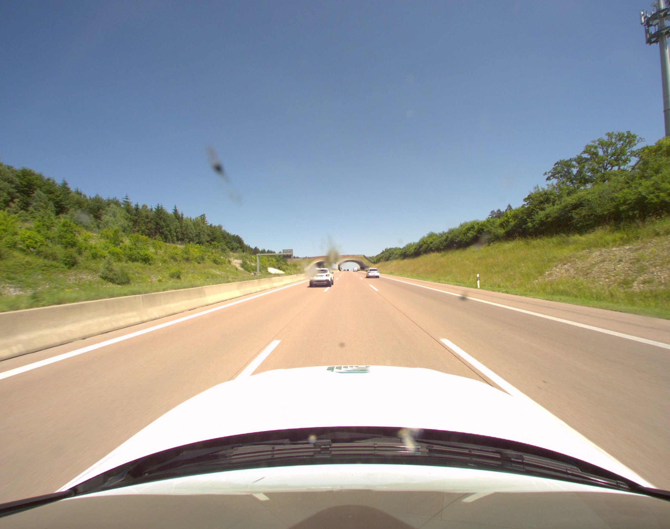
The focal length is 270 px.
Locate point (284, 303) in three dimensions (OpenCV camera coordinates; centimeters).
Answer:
(-222, 171, 1195)

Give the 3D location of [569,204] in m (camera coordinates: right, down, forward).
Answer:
(21.01, -5.33, 22.94)

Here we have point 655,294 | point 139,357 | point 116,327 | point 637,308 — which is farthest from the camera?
point 655,294

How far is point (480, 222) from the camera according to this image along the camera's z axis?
4258 cm

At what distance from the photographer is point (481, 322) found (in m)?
6.88

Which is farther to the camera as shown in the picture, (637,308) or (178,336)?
(637,308)

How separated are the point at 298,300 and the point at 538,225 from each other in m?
26.1

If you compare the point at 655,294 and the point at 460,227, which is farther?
the point at 460,227

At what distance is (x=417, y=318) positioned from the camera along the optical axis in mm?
7799

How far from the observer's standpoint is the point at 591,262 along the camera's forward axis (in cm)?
1554

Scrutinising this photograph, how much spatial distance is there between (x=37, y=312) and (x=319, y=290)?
13.4 m

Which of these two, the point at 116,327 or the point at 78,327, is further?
the point at 116,327

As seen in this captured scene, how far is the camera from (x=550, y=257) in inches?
758

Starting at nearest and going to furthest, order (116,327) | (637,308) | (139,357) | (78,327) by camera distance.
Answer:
1. (139,357)
2. (78,327)
3. (116,327)
4. (637,308)

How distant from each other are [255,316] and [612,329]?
947 centimetres

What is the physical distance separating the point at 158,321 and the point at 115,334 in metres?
1.50

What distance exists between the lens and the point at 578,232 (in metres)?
20.6

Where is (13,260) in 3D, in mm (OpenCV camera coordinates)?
(-32859, -413, 28480)

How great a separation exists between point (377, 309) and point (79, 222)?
2910 inches

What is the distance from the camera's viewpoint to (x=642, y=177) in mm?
19354

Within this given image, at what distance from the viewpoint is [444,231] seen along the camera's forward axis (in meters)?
61.1

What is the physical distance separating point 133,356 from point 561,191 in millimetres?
37330

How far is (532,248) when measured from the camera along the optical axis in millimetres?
24210
